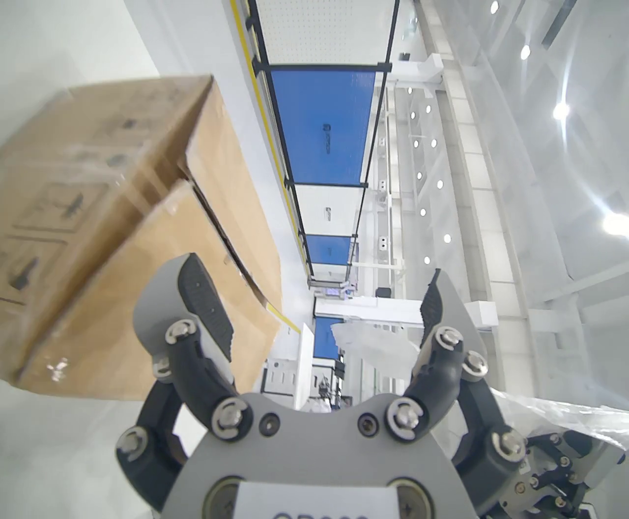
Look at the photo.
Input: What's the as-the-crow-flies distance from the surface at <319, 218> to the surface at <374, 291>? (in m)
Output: 3.834 meters.
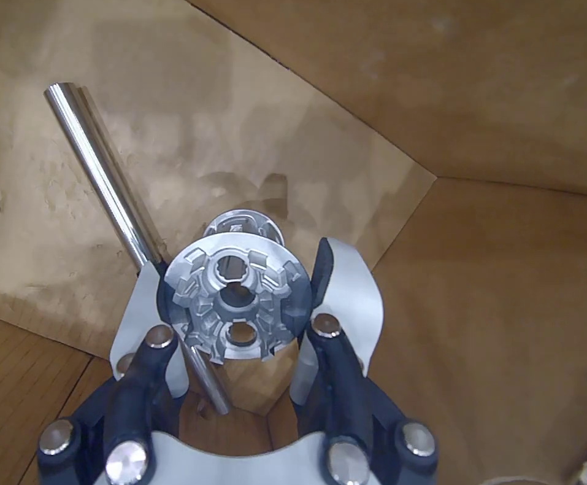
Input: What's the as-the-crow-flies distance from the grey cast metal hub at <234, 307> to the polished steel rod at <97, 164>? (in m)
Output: 0.108 meters.
